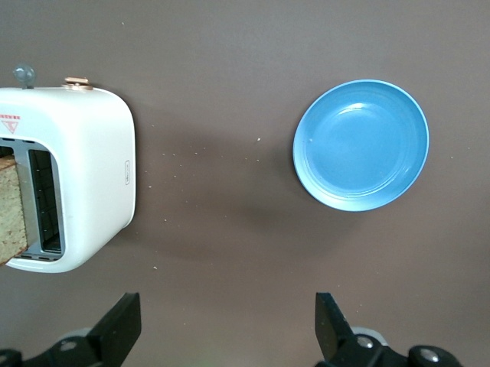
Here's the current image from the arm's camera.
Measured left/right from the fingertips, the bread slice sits 25.7 centimeters to the left.
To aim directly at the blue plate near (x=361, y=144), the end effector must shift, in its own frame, up.
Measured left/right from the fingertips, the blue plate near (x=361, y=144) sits 18.6 centimeters to the right.
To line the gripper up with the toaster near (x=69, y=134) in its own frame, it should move 18.2 centimeters to the left and 10.5 centimeters up.
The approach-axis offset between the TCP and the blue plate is 30.3 centimeters.
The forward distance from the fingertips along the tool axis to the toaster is 16.2 centimeters.
